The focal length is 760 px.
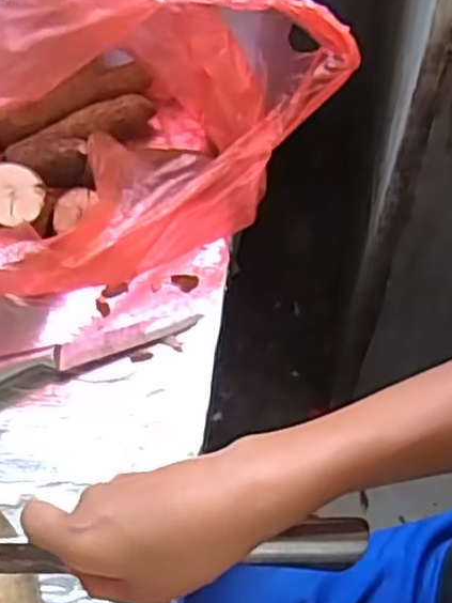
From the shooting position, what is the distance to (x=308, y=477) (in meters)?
0.359

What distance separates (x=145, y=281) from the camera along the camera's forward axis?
1.975 ft

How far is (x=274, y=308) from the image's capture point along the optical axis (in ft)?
4.193

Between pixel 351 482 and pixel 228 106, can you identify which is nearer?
pixel 351 482

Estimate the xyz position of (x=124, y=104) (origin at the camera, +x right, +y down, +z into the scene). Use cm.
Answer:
(-8.7, -16.6, 67.2)

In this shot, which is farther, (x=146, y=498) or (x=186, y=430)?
(x=186, y=430)

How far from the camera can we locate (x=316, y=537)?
15.60 inches

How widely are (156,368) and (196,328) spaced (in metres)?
0.044

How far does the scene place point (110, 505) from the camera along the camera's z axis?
37.5 centimetres

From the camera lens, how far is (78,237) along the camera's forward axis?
0.555 metres

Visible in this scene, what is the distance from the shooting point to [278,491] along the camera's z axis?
0.353 m

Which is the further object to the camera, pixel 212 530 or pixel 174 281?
pixel 174 281

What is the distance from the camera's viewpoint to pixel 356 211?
1.321 metres

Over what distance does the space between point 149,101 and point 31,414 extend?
308 millimetres

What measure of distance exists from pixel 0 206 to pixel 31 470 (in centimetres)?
19.5

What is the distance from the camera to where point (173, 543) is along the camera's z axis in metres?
0.349

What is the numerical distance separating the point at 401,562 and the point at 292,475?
0.672 feet

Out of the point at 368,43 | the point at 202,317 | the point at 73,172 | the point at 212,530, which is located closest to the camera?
the point at 212,530

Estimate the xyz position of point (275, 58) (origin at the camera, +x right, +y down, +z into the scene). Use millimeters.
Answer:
(37, -185, 614)

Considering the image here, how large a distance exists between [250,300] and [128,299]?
0.710 meters

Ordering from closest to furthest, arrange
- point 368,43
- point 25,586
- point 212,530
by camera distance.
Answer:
point 212,530, point 25,586, point 368,43

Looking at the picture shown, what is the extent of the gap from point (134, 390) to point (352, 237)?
0.863 metres

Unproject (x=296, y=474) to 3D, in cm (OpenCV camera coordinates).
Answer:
(3.4, 8.3, 35.8)
